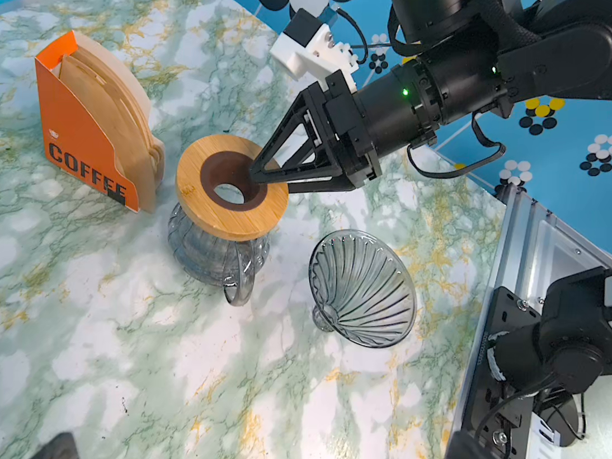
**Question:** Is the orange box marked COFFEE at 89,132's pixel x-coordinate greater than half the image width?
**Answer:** No

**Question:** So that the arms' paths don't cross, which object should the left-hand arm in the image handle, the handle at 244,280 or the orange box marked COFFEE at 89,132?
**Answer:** The orange box marked COFFEE

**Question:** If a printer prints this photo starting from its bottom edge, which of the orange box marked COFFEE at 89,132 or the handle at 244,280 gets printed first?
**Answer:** The handle

